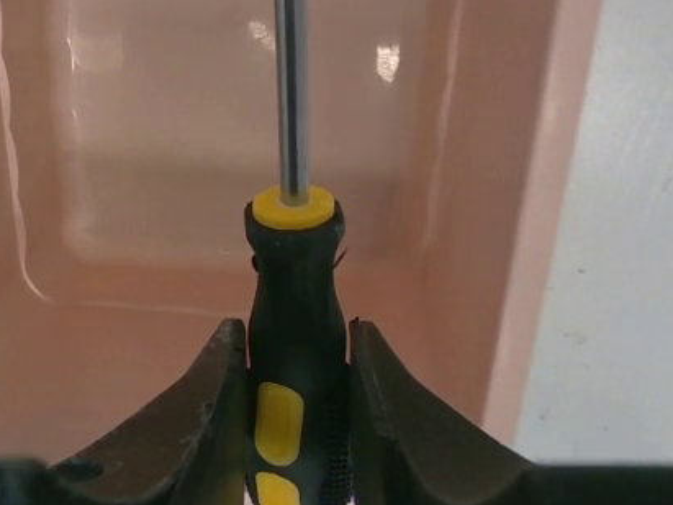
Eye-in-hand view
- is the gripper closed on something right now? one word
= Yes
- Let me know the depth of the screwdriver @ <297, 382>. Answer in cm.
= 13.4
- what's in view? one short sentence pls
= A gripper is holding a black and yellow screwdriver over a pinkish-orange bin on a white surface.
- Which is closer to the camera if you compare the thin shaft @ <287, 5> and the point at <246, 112>?
= thin shaft @ <287, 5>
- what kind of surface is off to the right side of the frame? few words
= plain whitish surface with small marks
